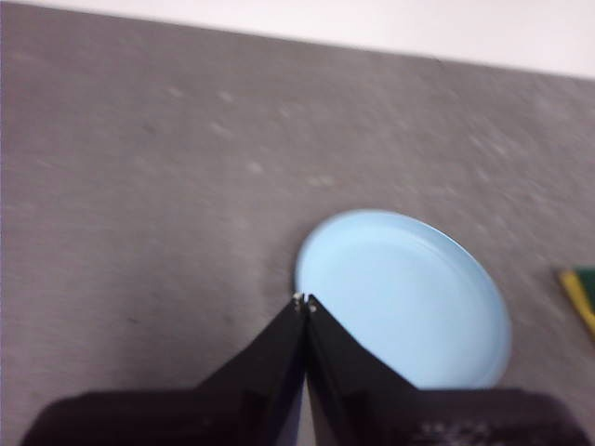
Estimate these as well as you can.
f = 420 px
- Let me know the depth of the cloth @ (581, 293). I need it in metres. Return JSON.
- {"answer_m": 0.448}
- The cloth @ (581, 293) sideways from the fingers: how far, in metres? Return JSON. Count right as positive.
- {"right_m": 0.292}
